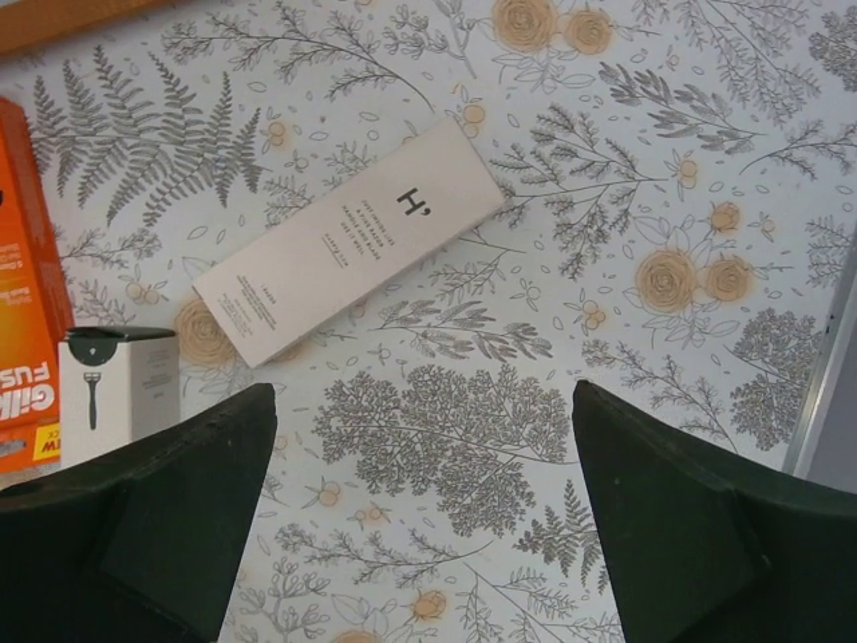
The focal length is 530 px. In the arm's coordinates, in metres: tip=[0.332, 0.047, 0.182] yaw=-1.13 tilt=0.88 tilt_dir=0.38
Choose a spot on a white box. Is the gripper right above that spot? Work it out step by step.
White box: at (350, 256)
Where the gripper would land: (407, 361)
Offset right in the image ~ -0.030 m
Offset up in the image ~ 0.057 m
Image right, in the arm's axes = (cos(yaw), sin(yaw)) = (cos(-1.13), sin(-1.13)) = (0.427, -0.904)
Image up, in the arm's axes = (-sin(yaw), cos(yaw)) = (0.904, 0.427)
Move = offset right * image right + offset up * image up = -0.030 * (0.427, -0.904) + 0.057 * (0.904, 0.427) = (0.039, 0.051) m
Target = tip + move = (0.332, 0.047) + (0.039, 0.051) = (0.371, 0.098) m
Length of the move = sqrt(0.039**2 + 0.051**2) = 0.064 m
Lined up (within 0.02 m)? 0.064 >= 0.02, so no
